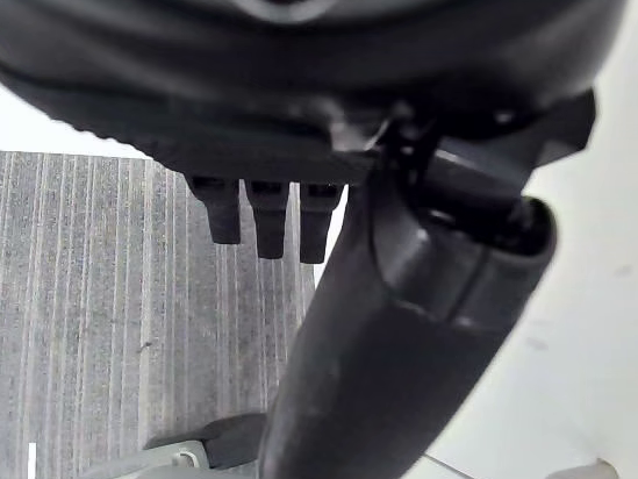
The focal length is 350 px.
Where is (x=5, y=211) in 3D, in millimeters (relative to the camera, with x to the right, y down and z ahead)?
(-512, -46, 585)

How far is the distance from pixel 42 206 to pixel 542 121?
0.73m

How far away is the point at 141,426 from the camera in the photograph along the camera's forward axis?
1.743 feet

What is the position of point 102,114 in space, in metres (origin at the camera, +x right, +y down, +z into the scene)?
(-0.034, -0.019, 0.056)

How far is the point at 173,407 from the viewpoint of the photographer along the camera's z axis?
545 millimetres

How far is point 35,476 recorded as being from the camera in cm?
49.4

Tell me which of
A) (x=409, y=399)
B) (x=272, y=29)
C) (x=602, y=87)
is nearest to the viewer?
(x=272, y=29)

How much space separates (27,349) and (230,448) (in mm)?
346

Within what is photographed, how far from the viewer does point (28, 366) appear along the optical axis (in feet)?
1.75

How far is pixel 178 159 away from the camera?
7.6 cm

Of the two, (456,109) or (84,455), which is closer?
(456,109)

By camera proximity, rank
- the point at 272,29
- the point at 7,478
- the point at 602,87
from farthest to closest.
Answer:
the point at 7,478, the point at 602,87, the point at 272,29

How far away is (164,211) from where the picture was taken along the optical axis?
62.8cm

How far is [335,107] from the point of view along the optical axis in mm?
54

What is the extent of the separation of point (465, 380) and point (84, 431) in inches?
25.41

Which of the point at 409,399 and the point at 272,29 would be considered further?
the point at 409,399

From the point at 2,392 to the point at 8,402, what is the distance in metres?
0.02

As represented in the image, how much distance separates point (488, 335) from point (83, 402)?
25.65 inches

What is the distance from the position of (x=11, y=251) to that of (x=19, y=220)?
53 millimetres

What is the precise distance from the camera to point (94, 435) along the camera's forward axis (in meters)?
0.52

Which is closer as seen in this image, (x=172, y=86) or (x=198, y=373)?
(x=172, y=86)

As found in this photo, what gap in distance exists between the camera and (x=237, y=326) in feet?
1.95

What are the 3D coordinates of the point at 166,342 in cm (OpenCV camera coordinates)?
(-24.8, 16.8, 57.0)
